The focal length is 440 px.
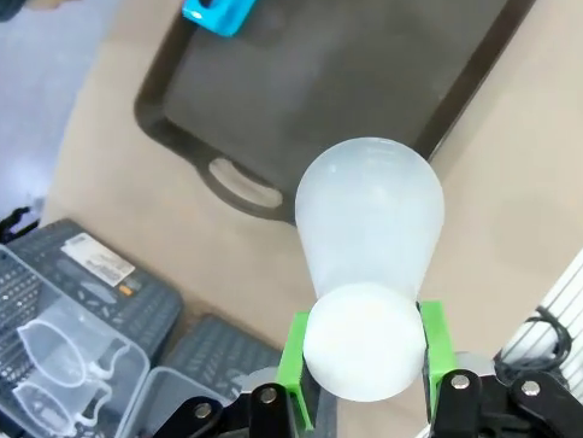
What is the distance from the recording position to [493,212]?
1.417ft

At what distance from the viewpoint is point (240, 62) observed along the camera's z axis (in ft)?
1.381

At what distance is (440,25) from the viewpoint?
37.6 cm

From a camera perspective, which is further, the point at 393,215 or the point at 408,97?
the point at 408,97

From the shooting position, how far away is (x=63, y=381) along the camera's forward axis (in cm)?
46.9

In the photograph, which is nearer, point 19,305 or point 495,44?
point 495,44

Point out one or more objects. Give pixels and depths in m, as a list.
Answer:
- flask (370, 212): 0.182 m

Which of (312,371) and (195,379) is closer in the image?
(312,371)

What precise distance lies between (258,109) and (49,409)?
0.519 m

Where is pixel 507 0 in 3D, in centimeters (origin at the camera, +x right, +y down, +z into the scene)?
(20.7, -21.4, 35.3)

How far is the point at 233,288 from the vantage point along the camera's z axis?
20.26 inches

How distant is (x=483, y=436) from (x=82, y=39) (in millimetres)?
1646

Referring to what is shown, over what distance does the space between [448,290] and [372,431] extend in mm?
245

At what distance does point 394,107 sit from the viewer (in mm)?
411

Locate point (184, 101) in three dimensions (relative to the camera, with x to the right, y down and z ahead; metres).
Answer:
(-0.115, -0.123, 0.445)

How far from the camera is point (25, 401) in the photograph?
1.672 ft

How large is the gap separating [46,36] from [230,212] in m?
1.413

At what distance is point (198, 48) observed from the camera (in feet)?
1.390
